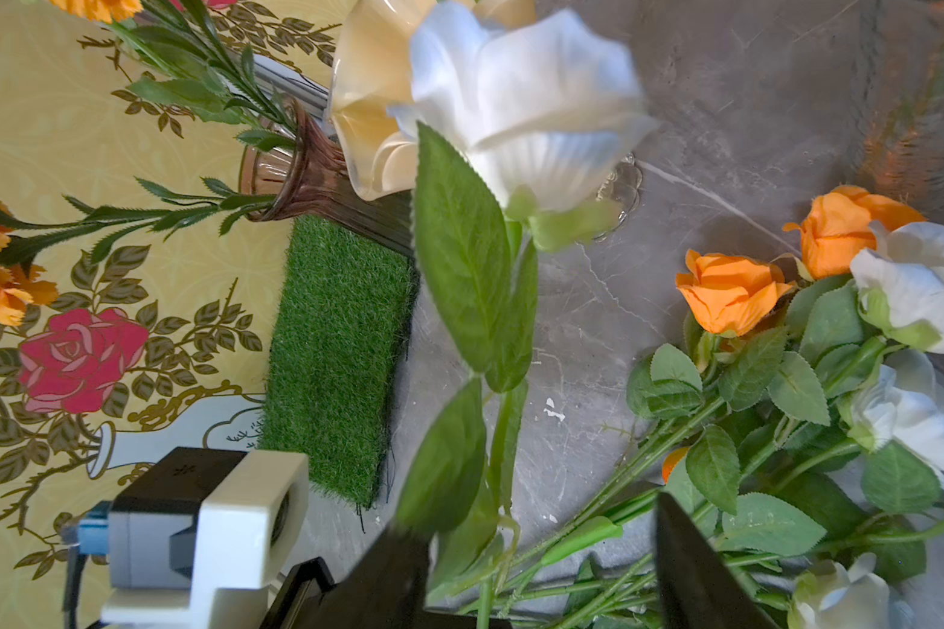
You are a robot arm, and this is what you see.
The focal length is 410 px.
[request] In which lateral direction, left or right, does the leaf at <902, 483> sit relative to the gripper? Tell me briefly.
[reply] Hmm, right.
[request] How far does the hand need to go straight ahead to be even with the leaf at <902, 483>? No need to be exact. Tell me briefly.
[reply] Approximately 9 cm.
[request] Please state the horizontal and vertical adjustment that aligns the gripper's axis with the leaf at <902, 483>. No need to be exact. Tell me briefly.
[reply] Go 20 cm right and 11 cm down.
